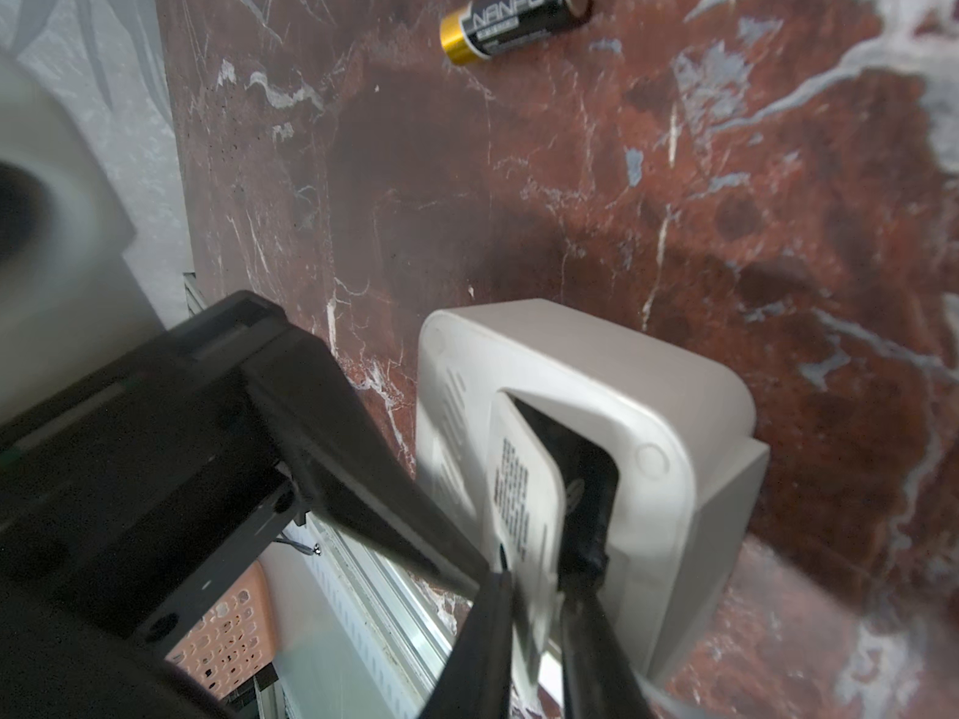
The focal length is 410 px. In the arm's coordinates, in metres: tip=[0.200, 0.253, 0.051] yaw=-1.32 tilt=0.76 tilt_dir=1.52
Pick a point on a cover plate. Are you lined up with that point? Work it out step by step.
Cover plate: at (524, 493)
Going straight down, the gripper lands at: (636, 501)
Gap right in the image ~ -0.001 m
Gap up in the image ~ 0.024 m
Image right, in the arm's axes = (cos(yaw), sin(yaw)) = (cos(-1.32), sin(-1.32)) = (0.248, -0.969)
Image up, in the arm's axes = (-sin(yaw), cos(yaw)) = (0.969, 0.248)
Move = gap right * image right + gap up * image up = -0.001 * (0.248, -0.969) + 0.024 * (0.969, 0.248) = (0.023, 0.007) m
Target = tip + move = (0.200, 0.253) + (0.023, 0.007) = (0.223, 0.260) m
Distance to move = sqrt(0.023**2 + 0.007**2) = 0.024 m
Lined up (within 0.02 m)? 0.024 >= 0.02, so no
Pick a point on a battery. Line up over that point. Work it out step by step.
Battery: at (513, 22)
Going straight down, the gripper lands at: (636, 501)
Gap right in the image ~ -0.039 m
Gap up in the image ~ 0.126 m
Image right, in the arm's axes = (cos(yaw), sin(yaw)) = (cos(-1.32), sin(-1.32)) = (0.248, -0.969)
Image up, in the arm's axes = (-sin(yaw), cos(yaw)) = (0.969, 0.248)
Move = gap right * image right + gap up * image up = -0.039 * (0.248, -0.969) + 0.126 * (0.969, 0.248) = (0.112, 0.069) m
Target = tip + move = (0.200, 0.253) + (0.112, 0.069) = (0.312, 0.322) m
Distance to move = sqrt(0.112**2 + 0.069**2) = 0.132 m
Lined up before moving (within 0.02 m)? 0.132 >= 0.02, so no
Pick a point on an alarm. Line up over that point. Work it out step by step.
Alarm: at (595, 378)
Going straight down, the gripper lands at: (636, 501)
Gap right in the image ~ 0.008 m (as if seen from straight overhead; perspective puts the point's pixel left of the landing spot)
Gap up in the image ~ 0.047 m
Image right, in the arm's axes = (cos(yaw), sin(yaw)) = (cos(-1.32), sin(-1.32)) = (0.248, -0.969)
Image up, in the arm's axes = (-sin(yaw), cos(yaw)) = (0.969, 0.248)
Move = gap right * image right + gap up * image up = 0.008 * (0.248, -0.969) + 0.047 * (0.969, 0.248) = (0.048, 0.004) m
Target = tip + move = (0.200, 0.253) + (0.048, 0.004) = (0.248, 0.257) m
Distance to move = sqrt(0.048**2 + 0.004**2) = 0.048 m
Lined up before moving (within 0.02 m)? 0.048 >= 0.02, so no
